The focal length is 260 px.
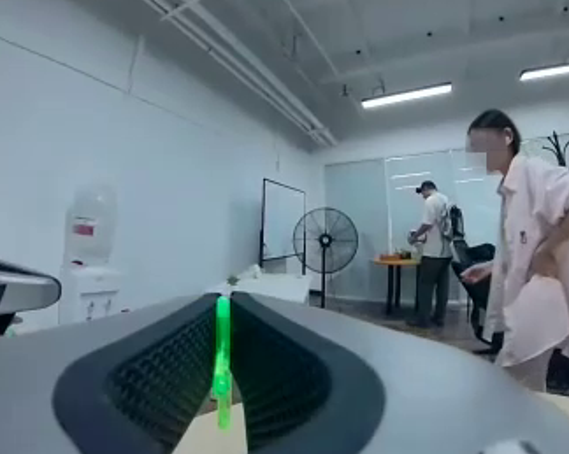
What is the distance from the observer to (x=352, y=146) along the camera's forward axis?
15.436 feet

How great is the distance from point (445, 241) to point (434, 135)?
6.509 feet

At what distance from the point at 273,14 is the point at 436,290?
13.065ft

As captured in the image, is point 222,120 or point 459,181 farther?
point 459,181

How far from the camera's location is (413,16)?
8.659 feet

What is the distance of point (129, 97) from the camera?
162.3 cm

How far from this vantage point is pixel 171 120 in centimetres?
201.8

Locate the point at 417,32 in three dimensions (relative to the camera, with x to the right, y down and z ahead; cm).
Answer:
(196.4, -252.8, 293.3)

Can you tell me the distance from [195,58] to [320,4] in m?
1.567

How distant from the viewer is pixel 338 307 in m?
4.114

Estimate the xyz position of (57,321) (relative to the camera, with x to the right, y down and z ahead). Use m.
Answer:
(-1.370, 0.682, 1.306)

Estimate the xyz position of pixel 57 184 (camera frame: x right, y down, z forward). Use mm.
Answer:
(-1375, -196, 1245)

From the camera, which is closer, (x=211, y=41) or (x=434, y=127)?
(x=211, y=41)

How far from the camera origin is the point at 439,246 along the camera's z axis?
318.7 centimetres

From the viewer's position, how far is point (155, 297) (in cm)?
199.7

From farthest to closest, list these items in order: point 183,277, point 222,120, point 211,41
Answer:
1. point 222,120
2. point 183,277
3. point 211,41

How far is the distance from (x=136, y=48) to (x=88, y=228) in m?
1.530

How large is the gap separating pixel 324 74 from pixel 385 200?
2.337 meters

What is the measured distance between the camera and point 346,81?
3.955 meters

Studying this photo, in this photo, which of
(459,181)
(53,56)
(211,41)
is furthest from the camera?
(459,181)

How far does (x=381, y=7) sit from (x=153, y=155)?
318.0 cm

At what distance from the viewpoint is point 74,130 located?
4.242 feet
